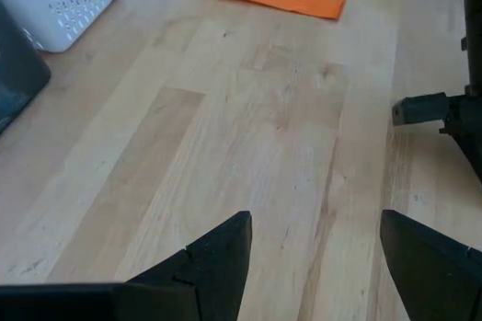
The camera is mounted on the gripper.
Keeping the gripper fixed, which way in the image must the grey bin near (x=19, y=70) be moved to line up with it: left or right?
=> right
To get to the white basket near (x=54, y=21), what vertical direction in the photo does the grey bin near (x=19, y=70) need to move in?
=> up
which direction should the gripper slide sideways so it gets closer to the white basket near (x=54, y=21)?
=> left
